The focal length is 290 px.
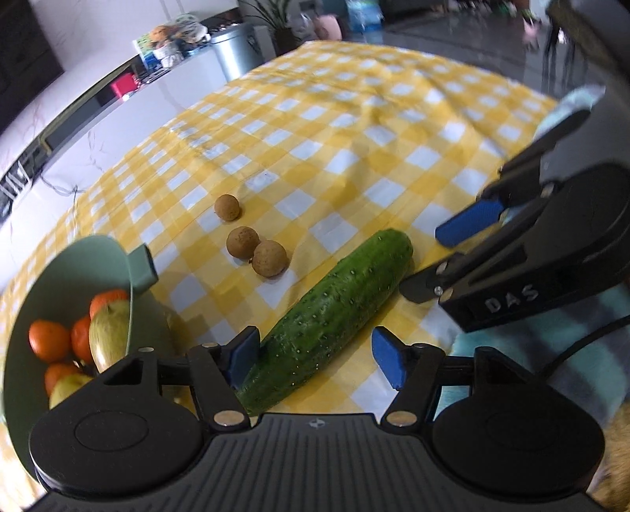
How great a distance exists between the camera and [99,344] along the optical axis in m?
0.144

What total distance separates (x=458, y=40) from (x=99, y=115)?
8.402 ft

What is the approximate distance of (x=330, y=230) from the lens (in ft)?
0.772

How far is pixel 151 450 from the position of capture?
0.044 metres

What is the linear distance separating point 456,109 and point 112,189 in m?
0.511

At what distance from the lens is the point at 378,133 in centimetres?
29.4

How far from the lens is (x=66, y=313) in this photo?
0.672ft

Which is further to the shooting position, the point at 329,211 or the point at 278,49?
the point at 278,49

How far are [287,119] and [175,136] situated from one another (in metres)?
0.203

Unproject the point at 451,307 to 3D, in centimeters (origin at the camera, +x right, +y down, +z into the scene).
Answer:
(5.1, 1.7, 10.3)

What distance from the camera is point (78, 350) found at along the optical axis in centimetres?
18.8

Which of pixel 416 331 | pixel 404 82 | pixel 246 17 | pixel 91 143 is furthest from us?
pixel 246 17

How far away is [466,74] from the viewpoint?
36.6 cm

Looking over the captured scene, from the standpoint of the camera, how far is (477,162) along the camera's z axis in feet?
0.806

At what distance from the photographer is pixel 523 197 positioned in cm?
13.7

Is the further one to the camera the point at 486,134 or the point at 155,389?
the point at 486,134

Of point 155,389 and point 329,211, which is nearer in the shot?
point 155,389

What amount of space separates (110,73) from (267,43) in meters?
1.009

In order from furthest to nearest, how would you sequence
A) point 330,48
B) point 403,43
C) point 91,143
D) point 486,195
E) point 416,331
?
point 403,43 > point 91,143 > point 330,48 > point 416,331 > point 486,195

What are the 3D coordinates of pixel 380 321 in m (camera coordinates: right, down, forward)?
(0.042, 0.038, 0.188)

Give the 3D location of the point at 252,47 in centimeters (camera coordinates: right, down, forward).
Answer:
(-34.1, -115.2, 124.1)

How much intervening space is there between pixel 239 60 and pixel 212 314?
1567 mm

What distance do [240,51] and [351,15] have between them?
4.146 ft
